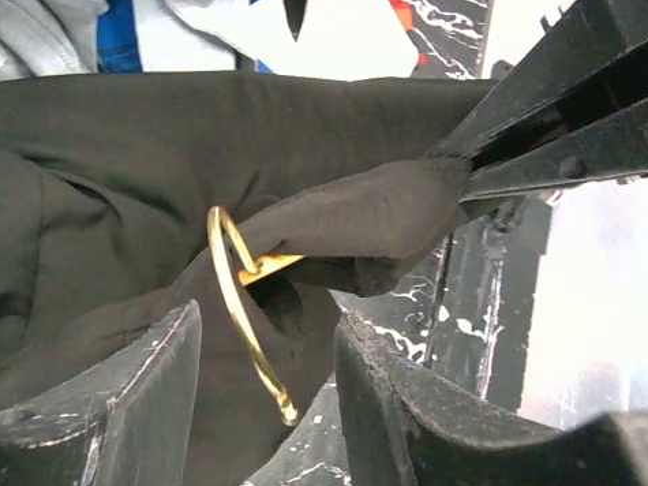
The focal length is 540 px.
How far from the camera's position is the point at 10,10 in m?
0.360

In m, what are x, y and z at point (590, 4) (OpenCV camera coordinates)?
(0.076, -0.068, 0.161)

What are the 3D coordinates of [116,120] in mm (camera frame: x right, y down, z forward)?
(-145, -86, 364)

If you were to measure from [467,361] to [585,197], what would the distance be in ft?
0.945

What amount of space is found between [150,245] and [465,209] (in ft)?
0.740

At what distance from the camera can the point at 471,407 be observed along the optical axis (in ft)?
0.272

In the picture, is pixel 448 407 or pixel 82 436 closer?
pixel 82 436

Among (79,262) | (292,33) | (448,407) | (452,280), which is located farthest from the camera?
(452,280)

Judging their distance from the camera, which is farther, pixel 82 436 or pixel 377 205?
pixel 377 205

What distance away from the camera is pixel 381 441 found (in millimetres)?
90

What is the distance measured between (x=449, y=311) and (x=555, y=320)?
0.151 meters

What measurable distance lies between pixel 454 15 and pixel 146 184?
0.464m

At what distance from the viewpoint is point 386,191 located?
193 mm

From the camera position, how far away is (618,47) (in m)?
0.159

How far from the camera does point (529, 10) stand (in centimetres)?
72.3

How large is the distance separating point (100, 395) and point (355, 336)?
0.058 m

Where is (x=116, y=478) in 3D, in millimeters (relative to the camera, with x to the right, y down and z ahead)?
(-30, 34, 73)

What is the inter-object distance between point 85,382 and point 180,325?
3.9 cm

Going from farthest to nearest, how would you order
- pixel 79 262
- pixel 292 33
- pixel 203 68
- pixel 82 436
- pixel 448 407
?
pixel 292 33, pixel 203 68, pixel 79 262, pixel 448 407, pixel 82 436

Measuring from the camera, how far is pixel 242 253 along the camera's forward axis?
0.551 ft

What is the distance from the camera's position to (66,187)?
1.079 feet

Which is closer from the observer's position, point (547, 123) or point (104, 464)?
point (104, 464)

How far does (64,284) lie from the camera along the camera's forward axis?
13.43 inches
